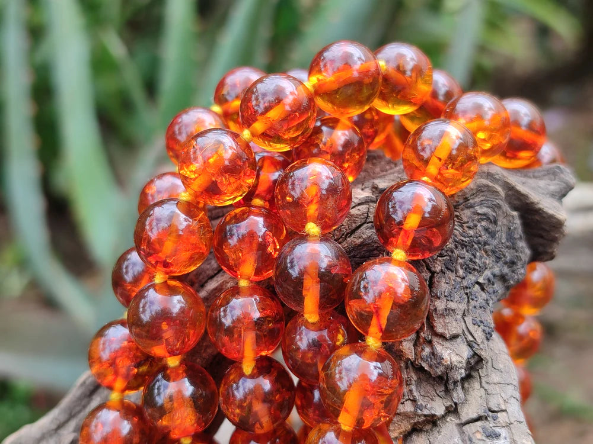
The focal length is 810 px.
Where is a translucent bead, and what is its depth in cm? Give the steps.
Location: (386, 299)
Endpoints: (352, 274), (421, 324)
Size in the image = √((421 - 352)² + (324 - 274)²) = 85 px
Physical size ≈ 1.2 cm
Depth = focal length × physical size / size in the image = 810 × 1.2 / 85 = 11.4 cm
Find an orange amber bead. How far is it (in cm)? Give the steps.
Location: (360, 386)
Endpoints: (341, 348), (379, 422)
Size in the image = √((379 - 341)² + (422 - 348)²) = 83 px
Physical size ≈ 1.2 cm
Depth = focal length × physical size / size in the image = 810 × 1.2 / 83 = 11.7 cm
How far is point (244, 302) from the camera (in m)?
0.120
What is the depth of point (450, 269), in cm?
12.6
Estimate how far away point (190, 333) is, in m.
0.121
